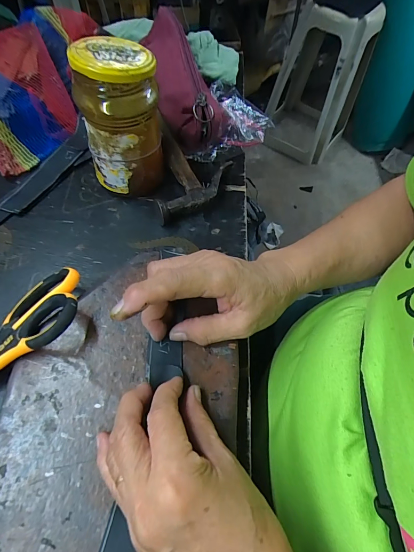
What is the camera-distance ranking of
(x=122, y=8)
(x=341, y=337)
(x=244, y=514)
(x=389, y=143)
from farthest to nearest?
1. (x=122, y=8)
2. (x=389, y=143)
3. (x=341, y=337)
4. (x=244, y=514)

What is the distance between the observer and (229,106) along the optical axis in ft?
1.368

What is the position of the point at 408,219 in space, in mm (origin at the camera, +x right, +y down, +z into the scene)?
(196, -55, 304)

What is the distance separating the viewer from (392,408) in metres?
0.176

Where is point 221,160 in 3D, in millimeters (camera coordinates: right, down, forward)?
(19, -150, 407)

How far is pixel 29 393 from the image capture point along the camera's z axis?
23.8 centimetres

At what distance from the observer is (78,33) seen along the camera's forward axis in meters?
0.438

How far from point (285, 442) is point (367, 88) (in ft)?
4.789

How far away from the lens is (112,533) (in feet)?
0.656

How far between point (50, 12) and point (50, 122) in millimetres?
203

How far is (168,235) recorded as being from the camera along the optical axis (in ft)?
1.126

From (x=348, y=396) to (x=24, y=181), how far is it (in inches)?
15.60

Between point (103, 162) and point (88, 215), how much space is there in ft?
0.202

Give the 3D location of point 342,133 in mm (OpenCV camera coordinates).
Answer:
(619, -650, 1426)

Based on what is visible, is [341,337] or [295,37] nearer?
[341,337]

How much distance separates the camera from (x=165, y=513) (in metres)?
0.152

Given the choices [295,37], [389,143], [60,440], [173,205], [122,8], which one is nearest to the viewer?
[60,440]

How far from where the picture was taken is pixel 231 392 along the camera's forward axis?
248mm

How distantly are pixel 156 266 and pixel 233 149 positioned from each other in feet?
0.738

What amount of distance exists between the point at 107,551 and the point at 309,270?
249 mm

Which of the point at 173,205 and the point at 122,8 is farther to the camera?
the point at 122,8

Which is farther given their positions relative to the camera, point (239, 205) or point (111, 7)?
point (111, 7)

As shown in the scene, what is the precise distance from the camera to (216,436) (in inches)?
8.09
